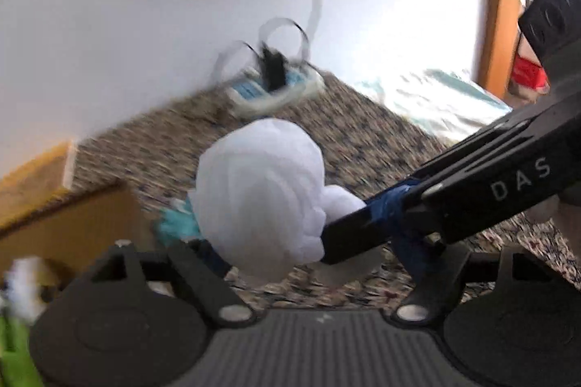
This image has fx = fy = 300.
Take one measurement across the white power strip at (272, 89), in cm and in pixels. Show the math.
Real span ≈ 17.9 cm
Endpoints: (228, 97), (323, 81)
Apparent span = √((323 - 228)² + (97 - 81)²) = 96 px
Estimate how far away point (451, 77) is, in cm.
86.9
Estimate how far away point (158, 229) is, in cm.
27.9
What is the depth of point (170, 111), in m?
0.565
